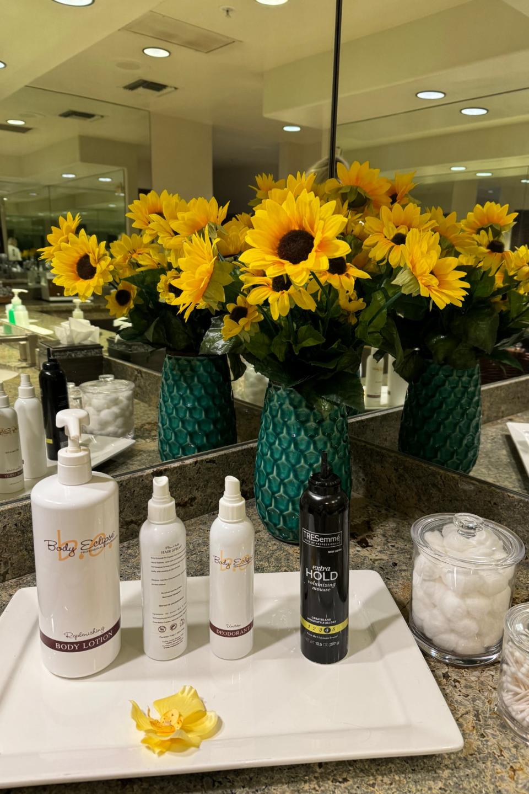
* **the teal textured vase at column 294, row 457 depth from viewpoint:** 104.4 centimetres
* **spatial distance the glass jar lid at column 467, row 541 to the white lotion bottle at column 76, row 560:** 42.9 centimetres
* **the white deodorant spray bottle at column 231, row 576 real-world length:** 18.8 centimetres
